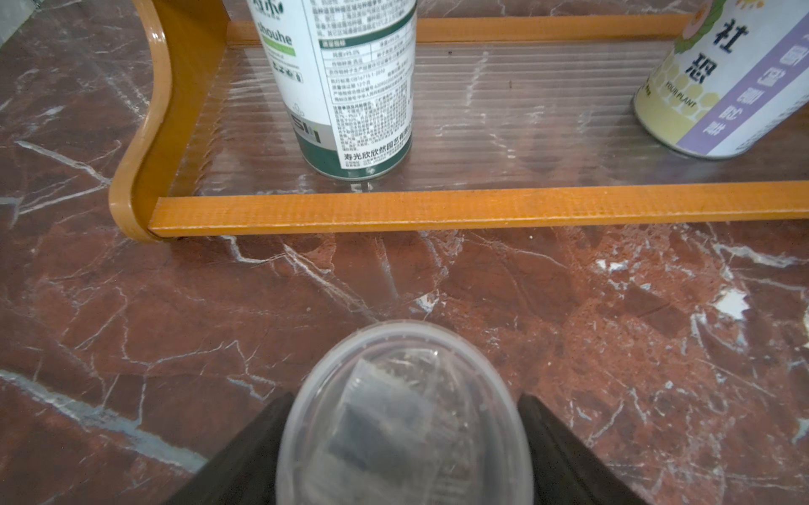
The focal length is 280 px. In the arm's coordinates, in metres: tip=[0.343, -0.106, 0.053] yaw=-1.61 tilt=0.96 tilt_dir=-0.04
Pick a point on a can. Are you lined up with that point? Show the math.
Can: at (729, 83)
Where the gripper would land if it went straight down: (403, 411)
Error right in the picture ≈ 0.173 m
Error up in the picture ≈ 0.143 m
Picture right, in the arm's axes = (cos(yaw), sin(yaw)) = (cos(-1.61), sin(-1.61)) = (-0.039, -0.999)
Picture up, in the arm's axes = (-sin(yaw), cos(yaw)) = (0.999, -0.039)
Move = error right × picture right + error up × picture up = 0.173 × (-0.039, -0.999) + 0.143 × (0.999, -0.039) = (0.136, -0.178) m
Target = tip + move = (0.343, -0.106) + (0.136, -0.178) = (0.479, -0.284) m
Distance to move = √(0.136² + (-0.178)²) = 0.224 m
Lined up (within 0.02 m)? 0.224 ≥ 0.02, so no
